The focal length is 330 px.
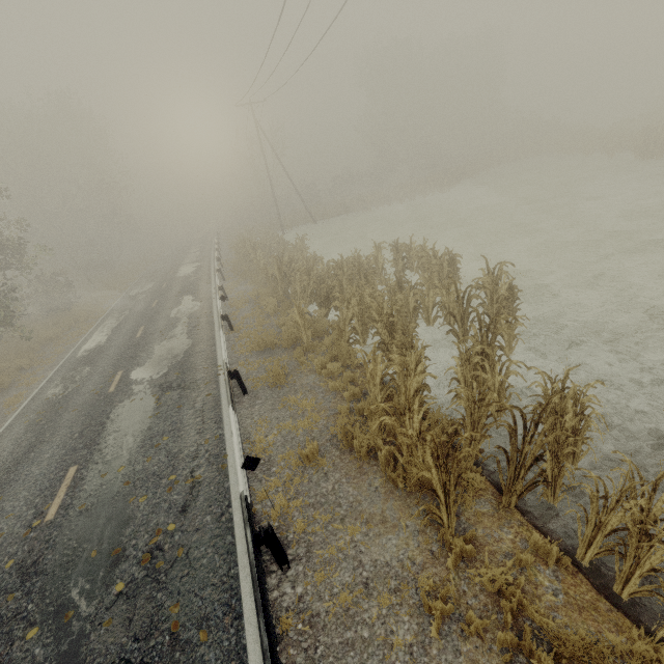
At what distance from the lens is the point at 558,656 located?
336cm

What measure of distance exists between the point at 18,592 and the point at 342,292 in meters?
10.8

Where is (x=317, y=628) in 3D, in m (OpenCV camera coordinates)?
(-0.18, 3.71, 4.16)

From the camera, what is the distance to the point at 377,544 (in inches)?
192

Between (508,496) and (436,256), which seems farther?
(436,256)

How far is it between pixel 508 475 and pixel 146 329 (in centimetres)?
1637

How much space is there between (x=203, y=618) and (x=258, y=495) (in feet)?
6.06

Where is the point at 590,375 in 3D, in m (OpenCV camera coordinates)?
(5.64, 0.94, 7.24)

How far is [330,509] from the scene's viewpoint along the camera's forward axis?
555 cm

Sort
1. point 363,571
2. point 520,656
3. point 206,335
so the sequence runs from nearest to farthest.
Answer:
point 520,656
point 363,571
point 206,335

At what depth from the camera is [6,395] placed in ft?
45.6

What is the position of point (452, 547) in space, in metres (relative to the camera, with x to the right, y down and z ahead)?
(1.55, 2.76, 4.26)

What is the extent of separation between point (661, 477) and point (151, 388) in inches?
455

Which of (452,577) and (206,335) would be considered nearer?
(452,577)

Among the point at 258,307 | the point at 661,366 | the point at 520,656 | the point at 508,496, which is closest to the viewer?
the point at 520,656

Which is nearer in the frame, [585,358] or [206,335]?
[585,358]

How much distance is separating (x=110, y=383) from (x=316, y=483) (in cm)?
936

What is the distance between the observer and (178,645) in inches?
165

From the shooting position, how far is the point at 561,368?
7637 millimetres

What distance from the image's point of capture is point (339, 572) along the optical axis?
15.3 ft

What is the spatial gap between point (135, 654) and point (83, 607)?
1.33 metres

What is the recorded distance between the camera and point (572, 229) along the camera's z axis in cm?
1570
